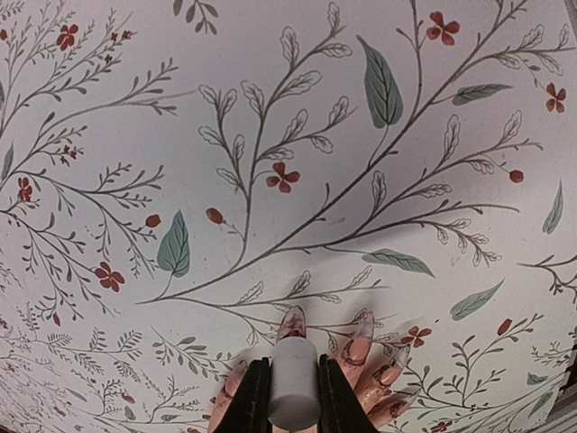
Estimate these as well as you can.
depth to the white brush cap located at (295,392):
6.9 cm.
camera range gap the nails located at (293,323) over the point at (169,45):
3.3 cm.
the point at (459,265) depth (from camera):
12.3 cm.
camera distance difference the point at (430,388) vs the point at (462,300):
2.1 cm.
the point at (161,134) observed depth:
11.7 cm.
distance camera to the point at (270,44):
10.2 cm.
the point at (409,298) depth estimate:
13.1 cm.
